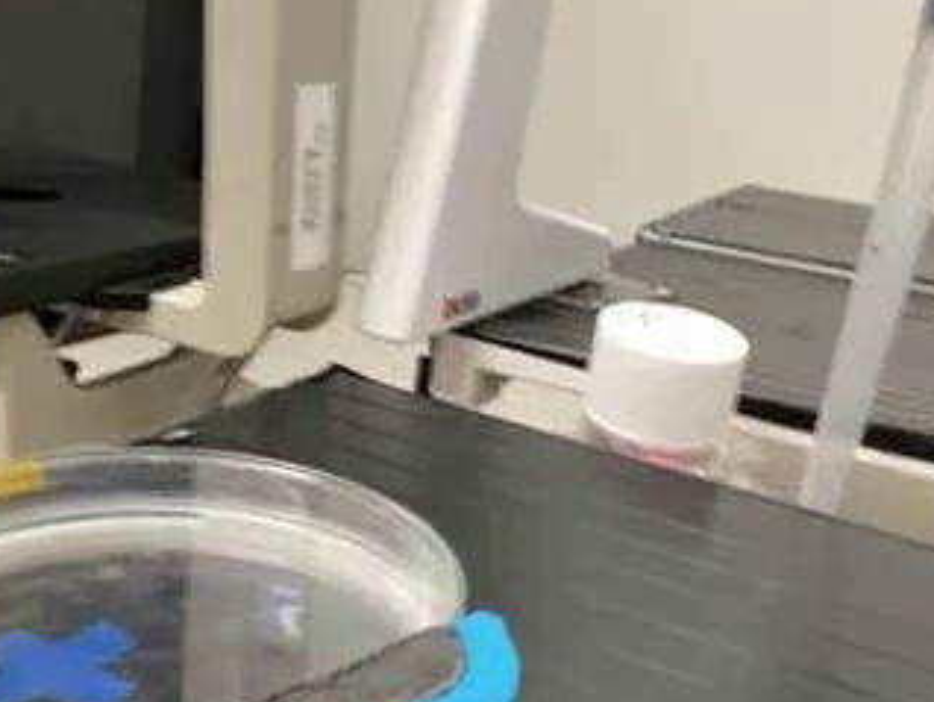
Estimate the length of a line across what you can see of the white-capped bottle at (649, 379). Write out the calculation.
Physical size ≈ 3.2 cm
Opposite edges: (586, 365), (735, 400)
Size in the image = sqrt((735 - 586)^2 + (400 - 365)^2) = 153 px
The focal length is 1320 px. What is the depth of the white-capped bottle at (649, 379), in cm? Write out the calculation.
Distance from the camera = focal length * physical size / size in the image = 1320 * 3.2 / 153 = 27.6 cm
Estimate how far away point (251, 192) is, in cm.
27.7
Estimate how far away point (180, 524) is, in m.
0.189
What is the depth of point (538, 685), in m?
0.177
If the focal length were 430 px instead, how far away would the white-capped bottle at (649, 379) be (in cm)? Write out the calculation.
Distance from the camera = focal length * physical size / size in the image = 430 * 3.2 / 153 = 9.0 cm
